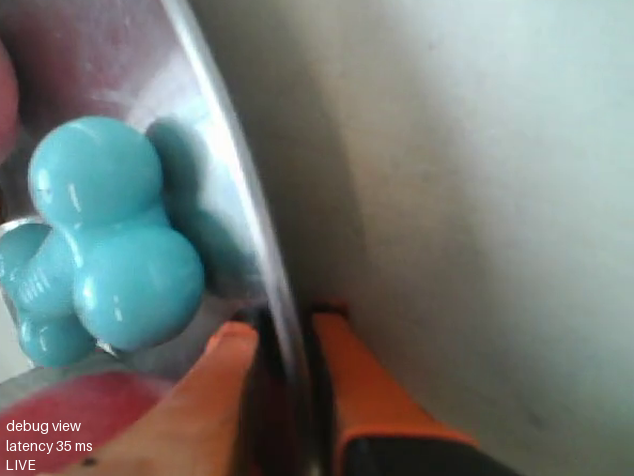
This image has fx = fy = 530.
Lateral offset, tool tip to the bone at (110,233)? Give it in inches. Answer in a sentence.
For the fingers to line up with the bone at (110,233), the hand should shift 1.4 in to the left.
